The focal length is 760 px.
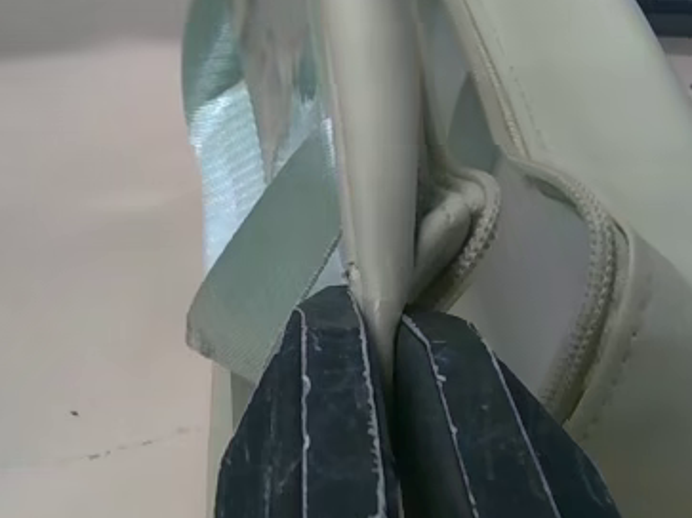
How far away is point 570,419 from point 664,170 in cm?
4.4

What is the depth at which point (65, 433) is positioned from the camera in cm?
24.1

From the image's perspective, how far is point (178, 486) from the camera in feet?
0.781

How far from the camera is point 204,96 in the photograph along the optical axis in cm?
23.4

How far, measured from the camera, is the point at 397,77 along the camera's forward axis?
0.344 feet

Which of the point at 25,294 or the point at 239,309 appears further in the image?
the point at 25,294

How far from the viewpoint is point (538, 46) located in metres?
0.136

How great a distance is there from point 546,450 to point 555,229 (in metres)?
0.043

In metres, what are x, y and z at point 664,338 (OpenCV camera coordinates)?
(0.041, 0.010, 0.098)

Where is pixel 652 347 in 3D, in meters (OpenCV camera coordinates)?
(0.039, 0.011, 0.098)

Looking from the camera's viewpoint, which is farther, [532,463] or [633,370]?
[633,370]

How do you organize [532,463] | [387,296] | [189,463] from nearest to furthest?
[532,463] → [387,296] → [189,463]

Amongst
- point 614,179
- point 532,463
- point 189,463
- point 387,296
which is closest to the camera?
point 532,463

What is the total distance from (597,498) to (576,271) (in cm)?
3.9

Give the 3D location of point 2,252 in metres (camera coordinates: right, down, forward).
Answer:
(-0.129, -0.003, 0.278)

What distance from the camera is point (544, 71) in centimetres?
13.4

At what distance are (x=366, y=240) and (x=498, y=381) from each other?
0.084 ft

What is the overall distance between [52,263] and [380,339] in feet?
0.738

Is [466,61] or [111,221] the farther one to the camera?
[111,221]

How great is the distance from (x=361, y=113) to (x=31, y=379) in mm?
193

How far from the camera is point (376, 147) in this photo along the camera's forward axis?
0.098 meters

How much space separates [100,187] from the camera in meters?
0.305

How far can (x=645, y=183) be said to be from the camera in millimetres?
116
